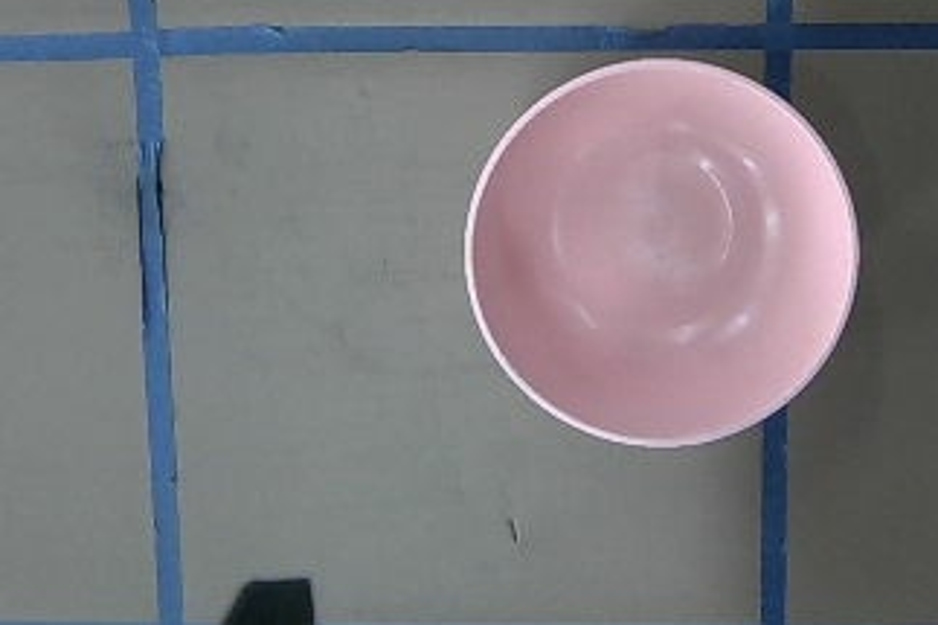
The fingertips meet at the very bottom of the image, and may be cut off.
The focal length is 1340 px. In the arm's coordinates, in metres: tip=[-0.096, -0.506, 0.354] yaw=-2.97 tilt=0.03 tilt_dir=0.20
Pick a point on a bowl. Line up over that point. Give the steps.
Bowl: pixel (657, 251)
Spot straight below the gripper: (673, 179)
Error right in the picture ≈ -0.007 m
Error up in the picture ≈ -0.027 m
Picture right, in the arm's axes = (cos(yaw), sin(yaw)) = (cos(-2.97), sin(-2.97)) = (-0.985, -0.171)
Picture up, in the arm's axes = (-sin(yaw), cos(yaw)) = (0.171, -0.985)
Move = error right × picture right + error up × picture up = -0.007 × (-0.985, -0.171) + (-0.027) × (0.171, -0.985) = (0.002, 0.028) m
Target = tip + move = (-0.096, -0.506) + (0.002, 0.028) = (-0.094, -0.478) m
Length of the move = √(0.002² + 0.028²) = 0.028 m
Lined up before the move (within 0.02 m)? 0.028 ≥ 0.02, so no
